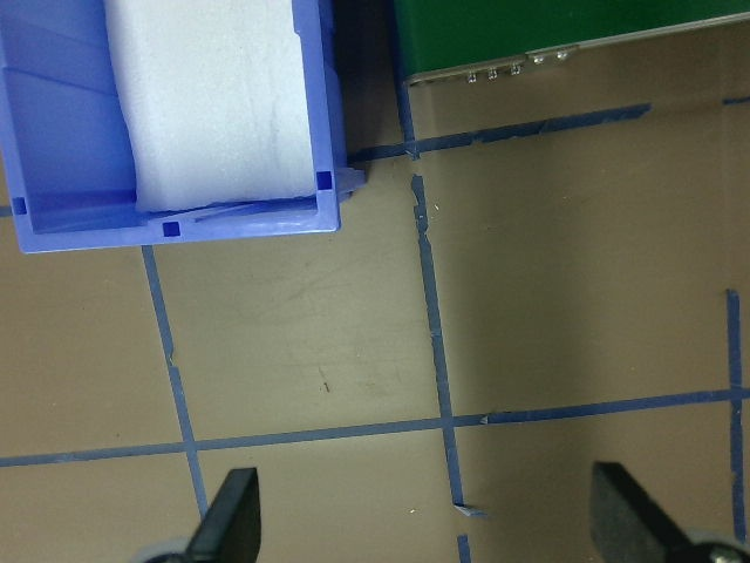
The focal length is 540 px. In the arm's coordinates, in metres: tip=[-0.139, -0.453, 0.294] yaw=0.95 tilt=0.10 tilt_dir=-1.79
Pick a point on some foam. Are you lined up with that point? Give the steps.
Foam: at (209, 75)
Spot straight below the gripper: (427, 298)
Gap right in the image ~ -0.156 m
Gap up in the image ~ 0.176 m
Image right, in the arm's axes = (cos(yaw), sin(yaw)) = (cos(0.95), sin(0.95)) = (0.582, 0.813)
Image up, in the arm's axes = (-sin(yaw), cos(yaw)) = (-0.813, 0.582)
Move = gap right * image right + gap up * image up = -0.156 * (0.582, 0.813) + 0.176 * (-0.813, 0.582) = (-0.234, -0.024) m
Goal = tip + move = (-0.139, -0.453) + (-0.234, -0.024) = (-0.373, -0.477) m
Distance to move = sqrt((-0.234)**2 + (-0.024)**2) = 0.235 m
Lined up (within 0.02 m)? 0.235 >= 0.02, so no
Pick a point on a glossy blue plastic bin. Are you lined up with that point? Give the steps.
Glossy blue plastic bin: at (63, 134)
Spot straight below the gripper: (427, 298)
Gap right in the image ~ -0.236 m
Gap up in the image ~ 0.130 m
Image right, in the arm's axes = (cos(yaw), sin(yaw)) = (cos(0.95), sin(0.95)) = (0.582, 0.813)
Image up, in the arm's axes = (-sin(yaw), cos(yaw)) = (-0.813, 0.582)
Move = gap right * image right + gap up * image up = -0.236 * (0.582, 0.813) + 0.130 * (-0.813, 0.582) = (-0.243, -0.116) m
Goal = tip + move = (-0.139, -0.453) + (-0.243, -0.116) = (-0.382, -0.569) m
Distance to move = sqrt((-0.243)**2 + (-0.116)**2) = 0.269 m
Lined up (within 0.02 m)? 0.269 >= 0.02, so no
